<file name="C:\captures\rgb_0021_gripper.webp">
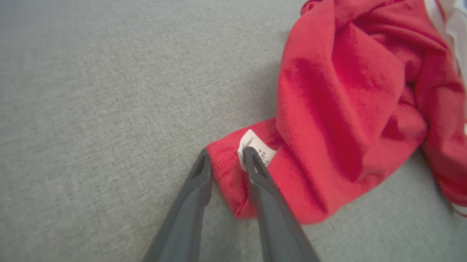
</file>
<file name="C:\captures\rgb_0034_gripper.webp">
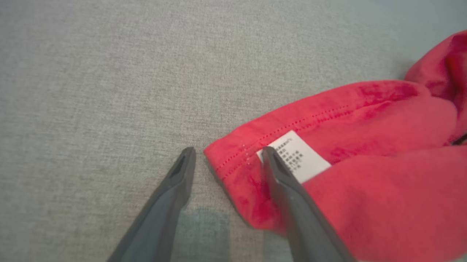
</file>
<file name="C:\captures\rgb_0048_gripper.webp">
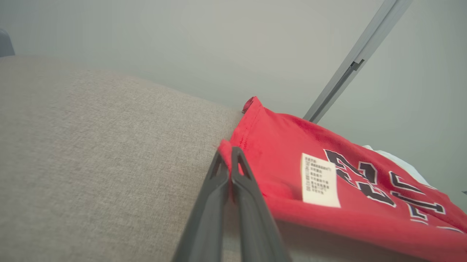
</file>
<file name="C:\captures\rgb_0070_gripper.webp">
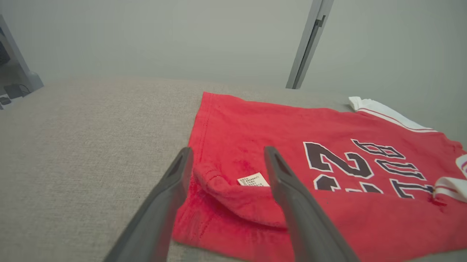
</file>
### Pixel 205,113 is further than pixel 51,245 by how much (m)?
~0.136 m

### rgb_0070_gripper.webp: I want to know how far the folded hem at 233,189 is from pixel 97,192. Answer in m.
~0.124 m

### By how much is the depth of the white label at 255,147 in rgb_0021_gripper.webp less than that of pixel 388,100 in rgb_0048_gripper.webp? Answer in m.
0.467 m

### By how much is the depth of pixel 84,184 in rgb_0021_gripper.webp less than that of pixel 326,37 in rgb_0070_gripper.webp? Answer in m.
0.521 m

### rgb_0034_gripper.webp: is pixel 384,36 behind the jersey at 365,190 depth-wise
yes

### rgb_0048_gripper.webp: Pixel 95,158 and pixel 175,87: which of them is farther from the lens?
pixel 175,87

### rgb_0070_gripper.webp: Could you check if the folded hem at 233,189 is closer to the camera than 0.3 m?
yes

